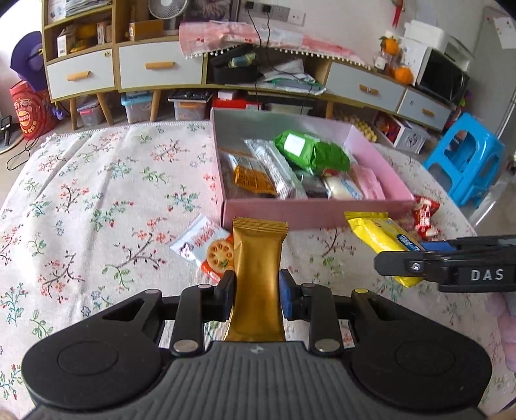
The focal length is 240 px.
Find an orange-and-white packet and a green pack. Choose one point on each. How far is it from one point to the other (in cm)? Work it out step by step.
Orange-and-white packet: at (205, 244), depth: about 21.2 cm
Green pack: at (314, 155), depth: about 25.7 cm
Difference across the image: about 14.6 cm
Depth difference = 25.7 - 21.2 = 4.5 cm
Straight-line distance = sqrt(difference across the image^2 + depth difference^2) = sqrt(14.6^2 + 4.5^2) = 15.3 cm
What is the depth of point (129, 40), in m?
0.677
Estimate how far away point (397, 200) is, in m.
0.253
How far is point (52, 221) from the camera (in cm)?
20.3
